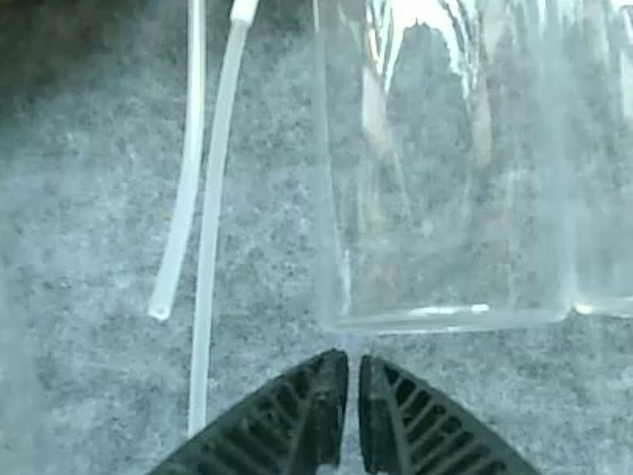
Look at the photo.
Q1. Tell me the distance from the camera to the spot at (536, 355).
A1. about 0.132m

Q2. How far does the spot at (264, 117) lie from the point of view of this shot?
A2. about 0.147m

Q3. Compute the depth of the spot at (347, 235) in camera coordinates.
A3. about 0.141m

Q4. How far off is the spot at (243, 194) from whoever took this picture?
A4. about 0.145m

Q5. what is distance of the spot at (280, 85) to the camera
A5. about 0.148m

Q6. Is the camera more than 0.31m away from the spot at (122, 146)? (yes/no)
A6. no

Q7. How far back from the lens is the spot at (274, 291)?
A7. about 0.142m

